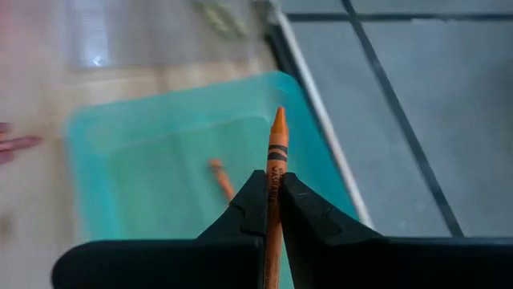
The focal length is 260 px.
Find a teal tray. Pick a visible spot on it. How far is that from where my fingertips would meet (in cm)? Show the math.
Where the fingertips would meet: at (280, 186), depth: about 10.9 cm
Teal tray: at (145, 141), depth: about 25.3 cm
Ahead = object depth - fingertip depth = 25.3 - 10.9 = 14.4 cm
Right of the fingertips: about -11.7 cm
Down from the fingertips: about -1.9 cm
Distance = sqrt(ahead^2 + right^2 + down^2) = sqrt(14.4^2 + (-11.7)^2 + (-1.9)^2) = 18.7 cm
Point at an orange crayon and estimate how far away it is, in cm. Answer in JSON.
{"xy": [278, 137], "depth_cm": 10.6}
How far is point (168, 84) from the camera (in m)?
0.281
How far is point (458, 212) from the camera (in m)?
1.326
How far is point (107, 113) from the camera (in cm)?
19.4
